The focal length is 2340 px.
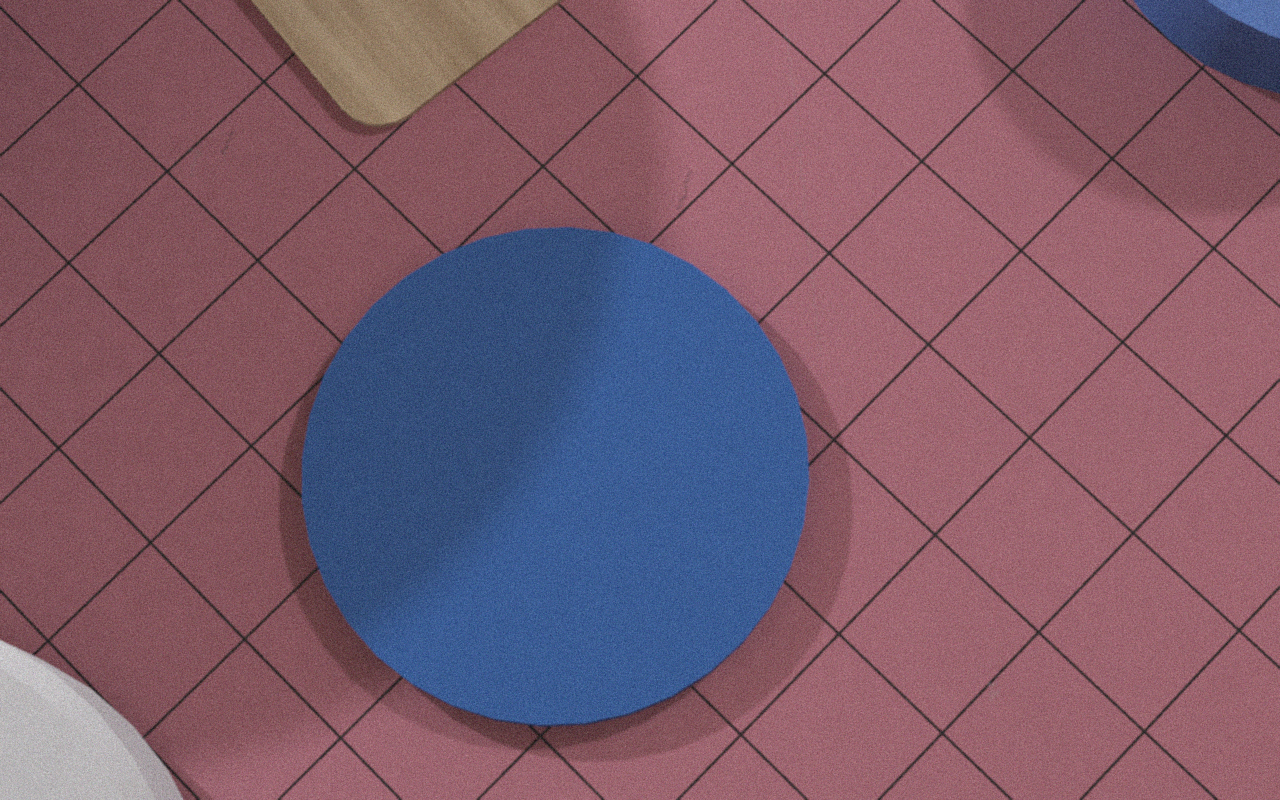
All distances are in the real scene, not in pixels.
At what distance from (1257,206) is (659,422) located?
12.5 centimetres

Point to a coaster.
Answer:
(555, 476)

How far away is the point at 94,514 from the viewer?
17.62 inches

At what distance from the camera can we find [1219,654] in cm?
43.6

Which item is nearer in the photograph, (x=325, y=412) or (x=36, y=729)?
(x=36, y=729)

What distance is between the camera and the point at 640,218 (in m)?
0.459

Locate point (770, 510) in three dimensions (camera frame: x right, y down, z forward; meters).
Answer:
(0.025, 0.021, 0.440)

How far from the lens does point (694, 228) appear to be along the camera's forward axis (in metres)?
0.458

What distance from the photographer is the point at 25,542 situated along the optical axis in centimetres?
44.7

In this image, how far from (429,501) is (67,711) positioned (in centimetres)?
7.8

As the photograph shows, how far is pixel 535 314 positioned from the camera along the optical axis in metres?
0.450

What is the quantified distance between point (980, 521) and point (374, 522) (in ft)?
0.376

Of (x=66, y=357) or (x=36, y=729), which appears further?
(x=66, y=357)

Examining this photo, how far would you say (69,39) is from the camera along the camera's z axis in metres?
0.471

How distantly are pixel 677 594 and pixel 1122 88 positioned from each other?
135 millimetres

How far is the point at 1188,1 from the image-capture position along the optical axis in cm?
44.6

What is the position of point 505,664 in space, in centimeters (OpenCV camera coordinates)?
(-2.5, 4.9, 43.5)
